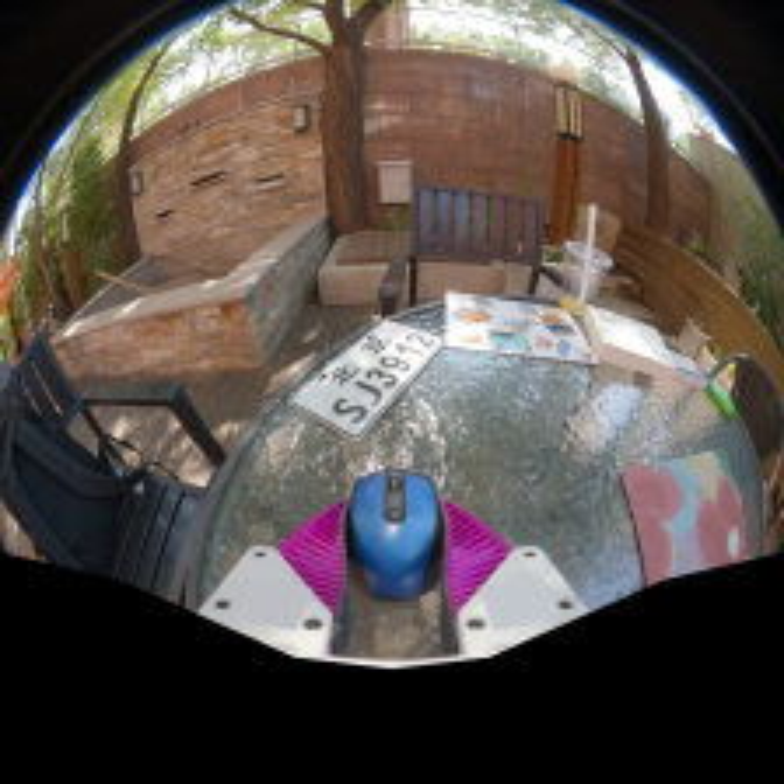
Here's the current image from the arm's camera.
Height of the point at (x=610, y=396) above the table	0.00 m
